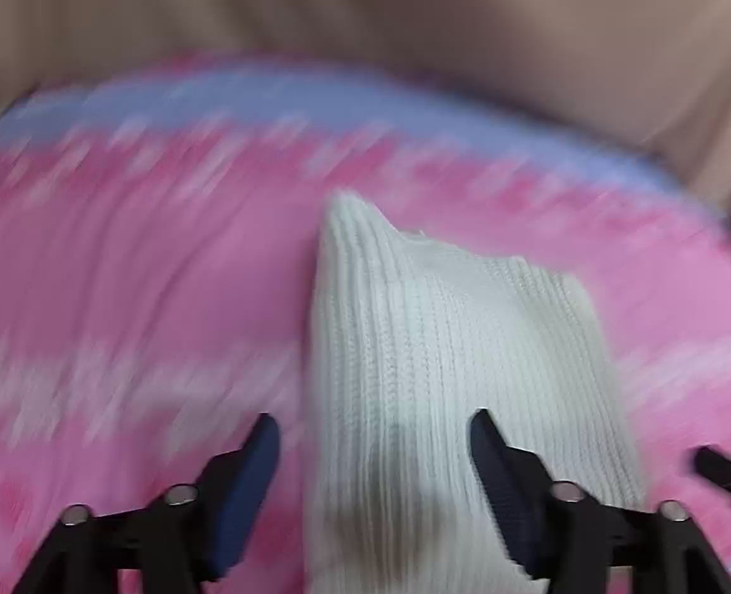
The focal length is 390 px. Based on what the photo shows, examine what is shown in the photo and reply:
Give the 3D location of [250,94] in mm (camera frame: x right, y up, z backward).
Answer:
(-159, 283, -473)

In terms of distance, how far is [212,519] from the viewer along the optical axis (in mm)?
66

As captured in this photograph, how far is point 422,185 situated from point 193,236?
0.786ft

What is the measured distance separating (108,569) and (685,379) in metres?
0.49

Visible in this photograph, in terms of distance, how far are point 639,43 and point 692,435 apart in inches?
22.38

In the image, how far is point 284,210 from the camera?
1.123 feet

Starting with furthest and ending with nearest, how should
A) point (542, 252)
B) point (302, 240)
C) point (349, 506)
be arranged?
point (542, 252) > point (302, 240) > point (349, 506)

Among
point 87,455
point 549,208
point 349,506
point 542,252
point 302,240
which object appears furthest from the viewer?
point 549,208

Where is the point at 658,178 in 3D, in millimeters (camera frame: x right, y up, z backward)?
(586, 250, -595)

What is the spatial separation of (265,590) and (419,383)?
14.8 centimetres

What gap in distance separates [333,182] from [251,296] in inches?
6.27

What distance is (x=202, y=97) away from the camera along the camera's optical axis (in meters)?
0.45

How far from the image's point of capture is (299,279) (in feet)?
0.98

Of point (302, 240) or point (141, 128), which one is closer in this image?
point (302, 240)

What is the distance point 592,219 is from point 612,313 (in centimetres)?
16.0

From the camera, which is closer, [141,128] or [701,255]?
[141,128]

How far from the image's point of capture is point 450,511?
156 millimetres

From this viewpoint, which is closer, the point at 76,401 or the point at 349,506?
the point at 349,506

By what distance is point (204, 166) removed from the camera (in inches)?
14.29

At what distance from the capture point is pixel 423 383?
0.19 meters

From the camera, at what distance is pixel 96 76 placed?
18.48 inches

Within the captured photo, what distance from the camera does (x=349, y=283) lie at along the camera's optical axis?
223 millimetres

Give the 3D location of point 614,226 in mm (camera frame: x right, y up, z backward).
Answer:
(341, 102, -454)
